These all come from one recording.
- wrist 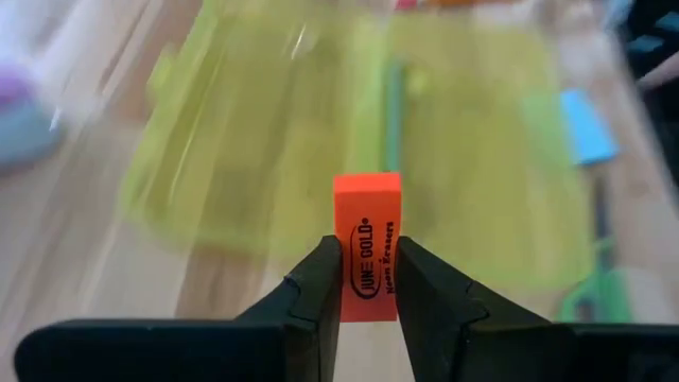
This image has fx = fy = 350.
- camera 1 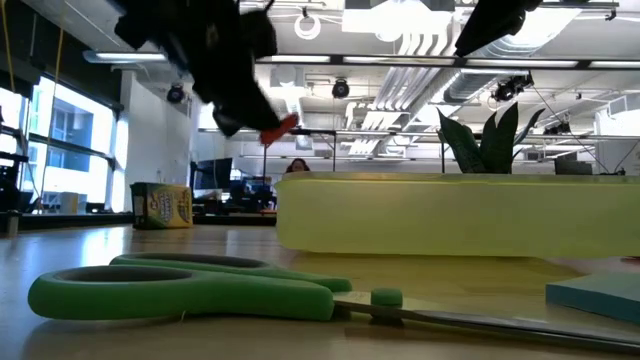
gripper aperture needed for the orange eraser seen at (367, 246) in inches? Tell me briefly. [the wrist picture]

Something like 0.6 in.

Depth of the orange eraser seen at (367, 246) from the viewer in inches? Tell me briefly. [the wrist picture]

3.9 in.

